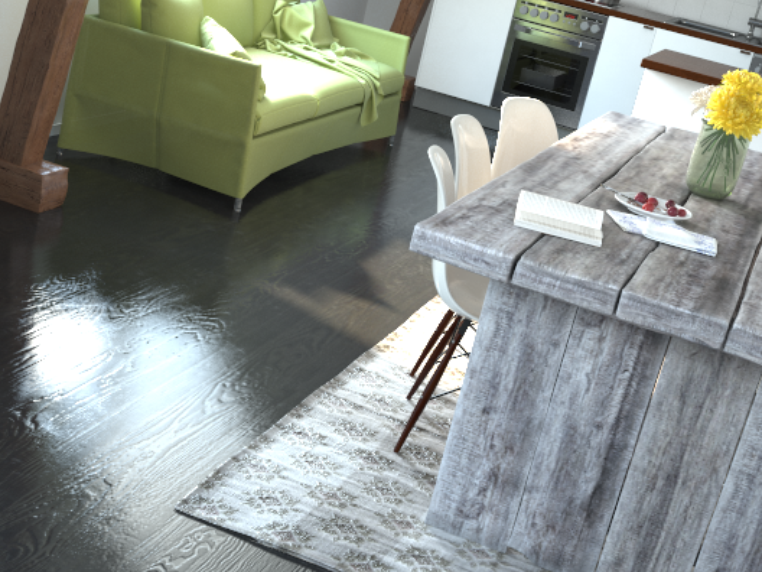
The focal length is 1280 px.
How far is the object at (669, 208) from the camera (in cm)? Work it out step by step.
Opposite edges: (630, 199), (688, 217)
Physical size ~ 16.0 cm
Apparent size = sqrt((688 - 630)**2 + (217 - 199)**2) = 61 px
Depth = focal length * physical size / apparent size = 1280 * 16.0 / 61 = 335.7 cm
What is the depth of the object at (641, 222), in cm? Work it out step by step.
Opposite edges: (607, 210), (677, 227)
Physical size ~ 18.0 cm
Apparent size = sqrt((677 - 607)**2 + (227 - 210)**2) = 72 px
Depth = focal length * physical size / apparent size = 1280 * 18.0 / 72 = 320.0 cm
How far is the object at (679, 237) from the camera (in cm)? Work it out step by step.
Opposite edges: (641, 228), (717, 250)
Physical size ~ 19.3 cm
Apparent size = sqrt((717 - 641)**2 + (250 - 228)**2) = 79 px
Depth = focal length * physical size / apparent size = 1280 * 19.3 / 79 = 312.7 cm
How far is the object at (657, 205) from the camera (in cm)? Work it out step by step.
Opposite edges: (614, 194), (691, 217)
Physical size ~ 21.0 cm
Apparent size = sqrt((691 - 614)**2 + (217 - 194)**2) = 80 px
Depth = focal length * physical size / apparent size = 1280 * 21.0 / 80 = 336.0 cm
